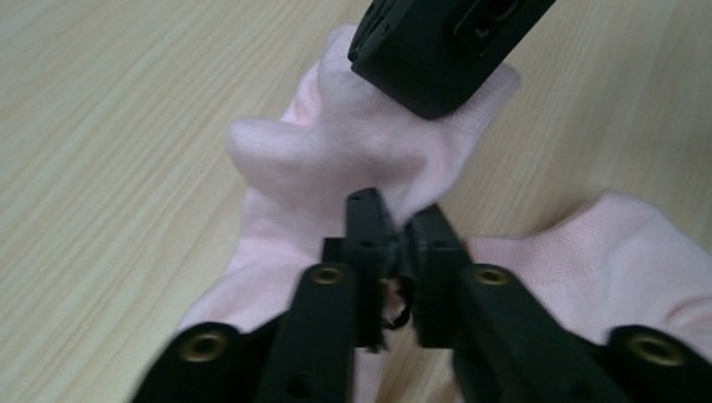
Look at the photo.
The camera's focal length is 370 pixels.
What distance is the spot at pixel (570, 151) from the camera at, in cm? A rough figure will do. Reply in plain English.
The range from the camera to the spot at pixel (570, 151) is 16 cm.

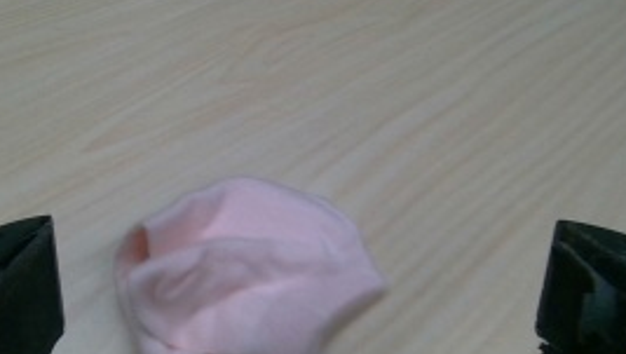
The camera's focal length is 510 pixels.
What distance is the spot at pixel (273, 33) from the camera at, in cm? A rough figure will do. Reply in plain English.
The range from the camera to the spot at pixel (273, 33) is 27 cm.

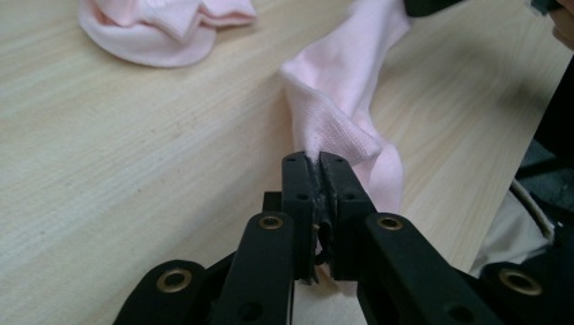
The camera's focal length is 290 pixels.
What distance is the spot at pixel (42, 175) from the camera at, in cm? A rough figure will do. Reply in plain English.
The range from the camera to the spot at pixel (42, 175) is 11 cm.

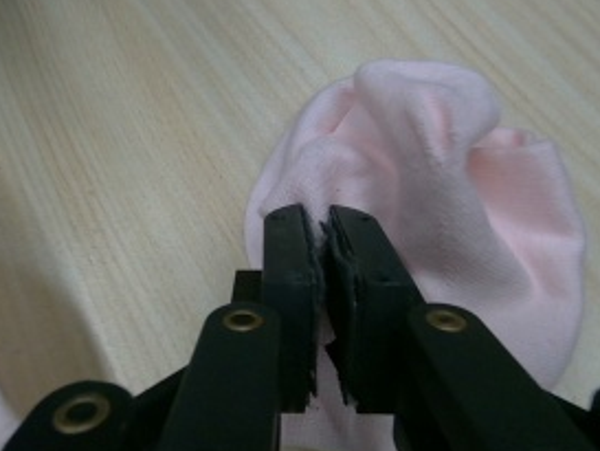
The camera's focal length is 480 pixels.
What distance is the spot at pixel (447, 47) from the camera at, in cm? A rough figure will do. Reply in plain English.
The range from the camera to the spot at pixel (447, 47) is 15 cm.

